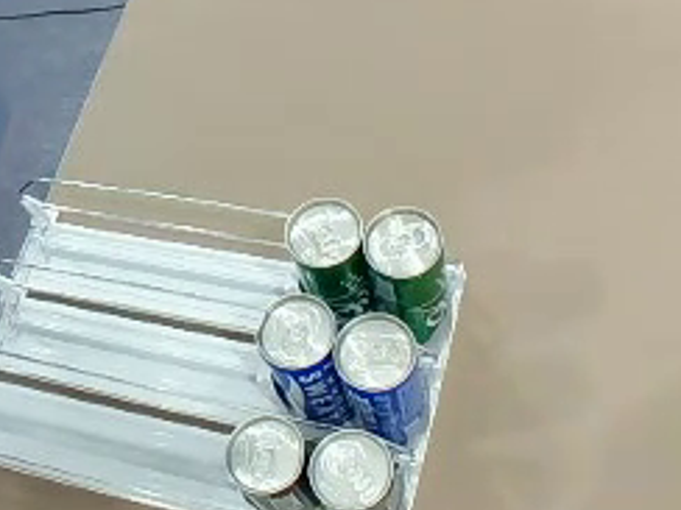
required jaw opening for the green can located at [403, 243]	4.5 cm.
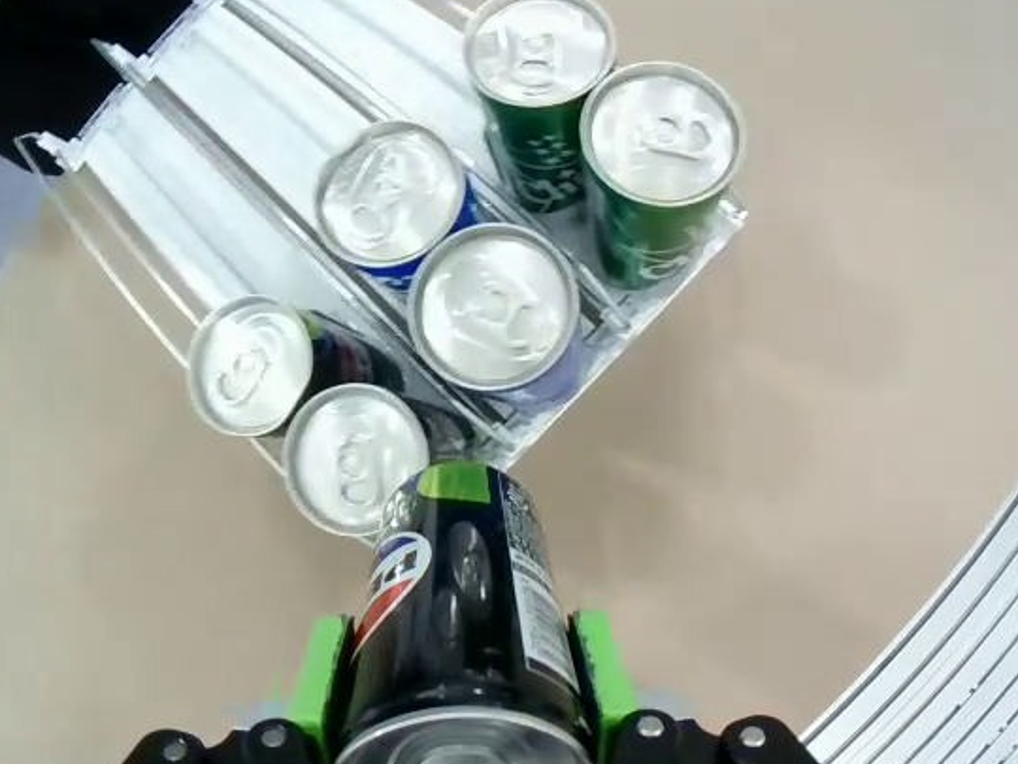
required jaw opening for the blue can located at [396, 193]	5.1 cm.
